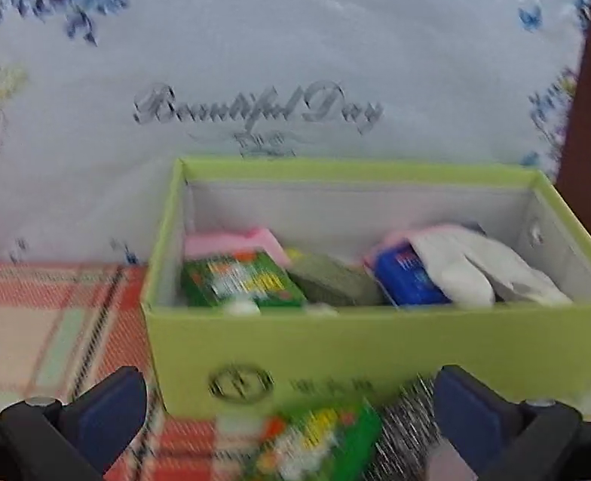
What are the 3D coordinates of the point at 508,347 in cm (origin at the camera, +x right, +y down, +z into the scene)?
(11.8, 5.9, 29.1)

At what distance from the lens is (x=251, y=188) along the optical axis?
402 millimetres

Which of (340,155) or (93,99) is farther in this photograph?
(340,155)

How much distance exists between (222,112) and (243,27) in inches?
2.42

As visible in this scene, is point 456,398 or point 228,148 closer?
point 456,398

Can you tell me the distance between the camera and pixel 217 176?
1.297 ft

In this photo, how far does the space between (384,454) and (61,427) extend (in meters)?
0.205

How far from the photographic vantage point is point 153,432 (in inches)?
11.96

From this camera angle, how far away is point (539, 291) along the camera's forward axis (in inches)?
13.65

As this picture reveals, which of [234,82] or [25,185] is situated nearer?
[234,82]

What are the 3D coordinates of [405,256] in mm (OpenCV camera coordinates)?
(71, 10, 354)

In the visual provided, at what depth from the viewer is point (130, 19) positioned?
0.333 m

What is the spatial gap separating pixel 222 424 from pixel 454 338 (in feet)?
0.461

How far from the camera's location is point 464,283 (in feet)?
1.034

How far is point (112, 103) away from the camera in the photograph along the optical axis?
36.5cm

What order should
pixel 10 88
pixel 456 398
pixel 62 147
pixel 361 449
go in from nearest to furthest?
1. pixel 456 398
2. pixel 361 449
3. pixel 10 88
4. pixel 62 147

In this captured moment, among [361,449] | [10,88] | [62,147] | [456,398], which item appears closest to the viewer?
[456,398]

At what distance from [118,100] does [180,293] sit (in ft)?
0.456

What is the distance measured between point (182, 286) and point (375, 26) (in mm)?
210

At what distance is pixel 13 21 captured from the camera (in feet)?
1.063

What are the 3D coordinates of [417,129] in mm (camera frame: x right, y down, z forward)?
(88, -79, 391)

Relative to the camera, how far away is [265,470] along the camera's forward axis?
0.264 m

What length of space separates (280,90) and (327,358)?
184mm
